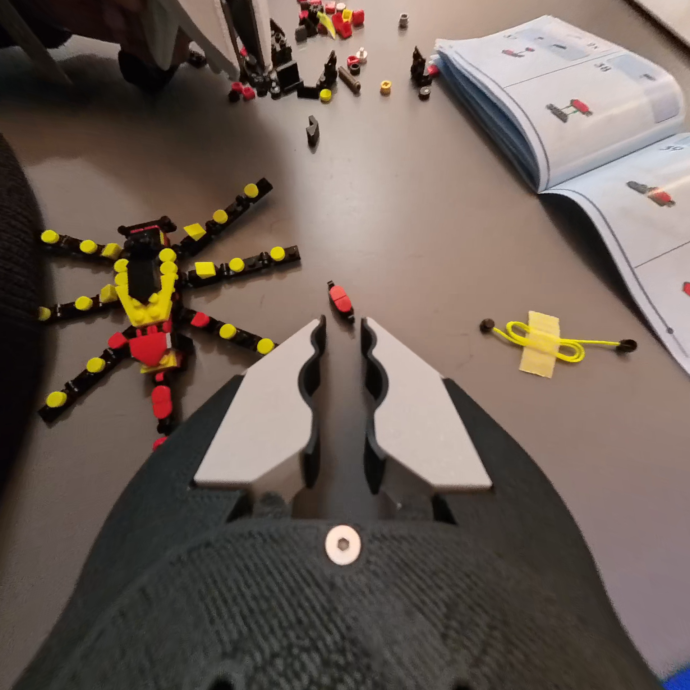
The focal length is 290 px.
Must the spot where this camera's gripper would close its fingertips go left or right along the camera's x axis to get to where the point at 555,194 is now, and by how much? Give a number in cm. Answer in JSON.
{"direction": "right", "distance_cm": 12.1}

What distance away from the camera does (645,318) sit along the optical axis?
0.153m

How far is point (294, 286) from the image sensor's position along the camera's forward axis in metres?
0.168

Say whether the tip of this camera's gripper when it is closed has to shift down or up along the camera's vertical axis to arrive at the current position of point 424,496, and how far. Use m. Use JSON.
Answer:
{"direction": "down", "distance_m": 0.047}

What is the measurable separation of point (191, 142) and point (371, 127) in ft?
0.414

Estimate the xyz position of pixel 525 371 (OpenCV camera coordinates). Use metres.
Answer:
(0.092, 0.014, 0.148)

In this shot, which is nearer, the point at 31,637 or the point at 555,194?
the point at 31,637

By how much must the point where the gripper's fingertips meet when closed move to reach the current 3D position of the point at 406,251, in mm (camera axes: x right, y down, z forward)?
(36, -41, 19)

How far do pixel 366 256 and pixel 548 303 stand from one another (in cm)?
10.4

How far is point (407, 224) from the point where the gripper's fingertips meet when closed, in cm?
7.5

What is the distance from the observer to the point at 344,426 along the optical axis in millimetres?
145

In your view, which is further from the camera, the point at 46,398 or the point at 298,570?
the point at 46,398

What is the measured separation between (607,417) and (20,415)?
0.972 feet

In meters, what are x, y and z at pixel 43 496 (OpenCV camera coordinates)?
(-0.147, 0.074, 0.141)

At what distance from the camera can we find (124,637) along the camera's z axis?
0.132 feet

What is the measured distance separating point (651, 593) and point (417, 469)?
0.143 m

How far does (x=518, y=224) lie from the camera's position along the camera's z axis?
6.82 inches

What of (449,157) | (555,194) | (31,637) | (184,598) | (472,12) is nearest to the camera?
(184,598)

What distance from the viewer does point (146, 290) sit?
0.146 meters

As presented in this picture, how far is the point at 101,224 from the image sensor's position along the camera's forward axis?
186 millimetres

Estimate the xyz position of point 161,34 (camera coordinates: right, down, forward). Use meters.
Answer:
(-0.090, -0.152, 0.142)

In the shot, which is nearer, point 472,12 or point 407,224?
point 407,224

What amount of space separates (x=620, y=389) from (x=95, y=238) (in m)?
0.310

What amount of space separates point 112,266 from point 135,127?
0.374 ft

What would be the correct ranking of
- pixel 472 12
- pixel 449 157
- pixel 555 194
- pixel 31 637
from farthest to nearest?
pixel 472 12, pixel 449 157, pixel 555 194, pixel 31 637

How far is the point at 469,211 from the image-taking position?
17.7 centimetres

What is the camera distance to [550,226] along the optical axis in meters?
0.172
